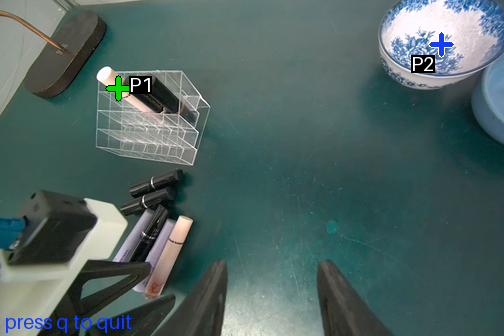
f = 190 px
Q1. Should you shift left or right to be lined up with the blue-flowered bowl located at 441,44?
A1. right

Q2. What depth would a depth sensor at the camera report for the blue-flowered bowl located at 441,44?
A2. 0.237 metres

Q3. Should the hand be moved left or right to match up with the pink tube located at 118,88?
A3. left

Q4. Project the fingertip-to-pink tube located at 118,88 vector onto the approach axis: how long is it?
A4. 0.178 metres

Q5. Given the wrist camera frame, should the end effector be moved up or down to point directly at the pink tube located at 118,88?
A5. up

